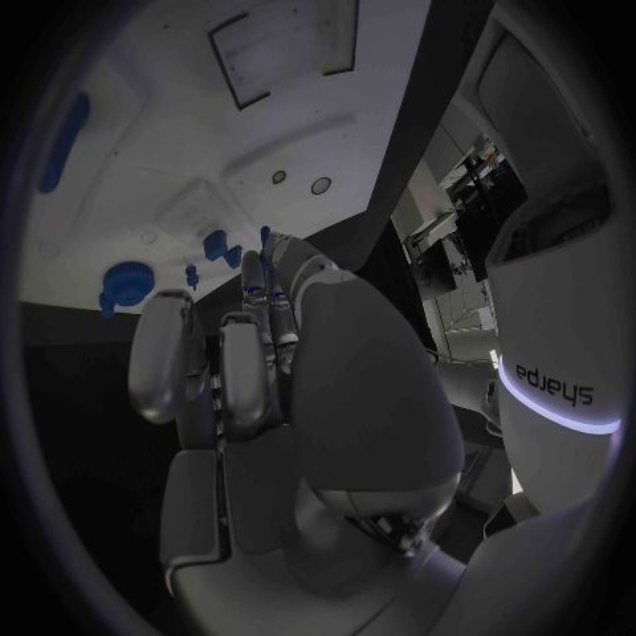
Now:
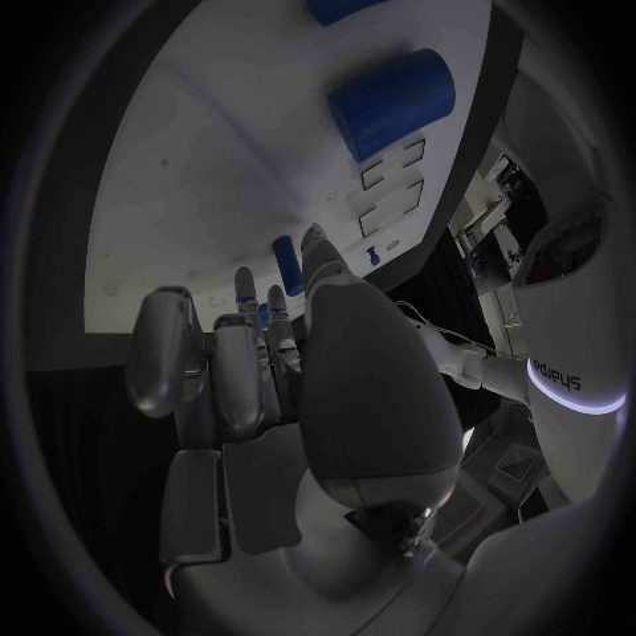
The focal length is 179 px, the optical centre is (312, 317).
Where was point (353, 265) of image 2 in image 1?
[256, 213]
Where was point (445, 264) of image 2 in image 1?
[391, 266]
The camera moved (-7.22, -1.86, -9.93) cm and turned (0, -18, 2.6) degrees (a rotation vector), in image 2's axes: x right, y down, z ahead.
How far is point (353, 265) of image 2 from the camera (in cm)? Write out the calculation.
In image 1: (256, 213)
Lens distortion: too large to triangulate
Depth by eye ≈ 28.0 cm
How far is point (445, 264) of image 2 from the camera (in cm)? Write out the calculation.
In image 1: (391, 266)
Lens distortion: too large to triangulate
Depth by eye ≈ 116.6 cm
